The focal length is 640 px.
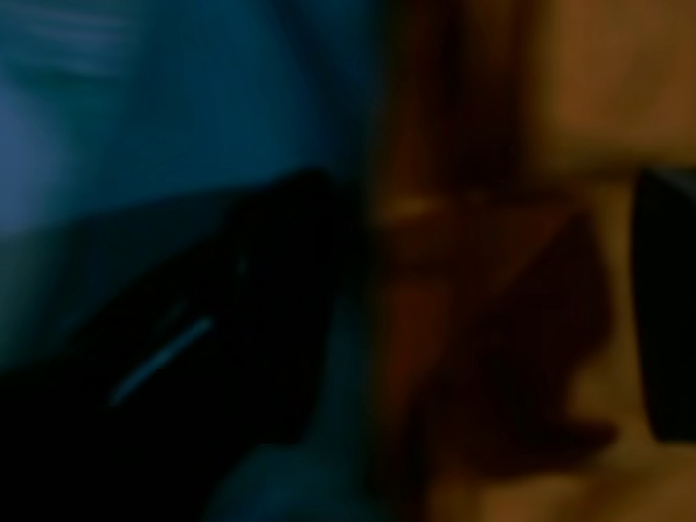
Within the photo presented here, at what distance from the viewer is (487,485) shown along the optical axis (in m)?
0.115

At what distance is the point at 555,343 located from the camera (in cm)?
11.2

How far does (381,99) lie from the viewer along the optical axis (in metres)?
0.109

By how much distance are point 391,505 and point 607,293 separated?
58 mm

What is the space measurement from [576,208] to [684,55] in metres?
0.035

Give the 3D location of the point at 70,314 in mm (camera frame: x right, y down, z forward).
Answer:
(-42, 9, 113)

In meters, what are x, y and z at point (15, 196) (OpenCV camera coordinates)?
(-0.048, -0.009, 0.110)

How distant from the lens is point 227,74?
10.8 cm

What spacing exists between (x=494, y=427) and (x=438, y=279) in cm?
3.0

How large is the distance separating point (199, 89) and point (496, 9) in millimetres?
49

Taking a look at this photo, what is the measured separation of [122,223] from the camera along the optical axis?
0.111 m

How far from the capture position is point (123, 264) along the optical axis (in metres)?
0.112

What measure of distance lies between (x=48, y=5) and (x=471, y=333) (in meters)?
0.081

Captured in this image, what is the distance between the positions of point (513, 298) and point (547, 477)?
0.036m

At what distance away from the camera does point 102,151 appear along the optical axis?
0.358 feet

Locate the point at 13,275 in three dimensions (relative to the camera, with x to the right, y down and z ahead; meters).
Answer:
(-0.049, 0.002, 0.111)

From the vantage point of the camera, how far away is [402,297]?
0.366ft

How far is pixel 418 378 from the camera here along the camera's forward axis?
0.114m
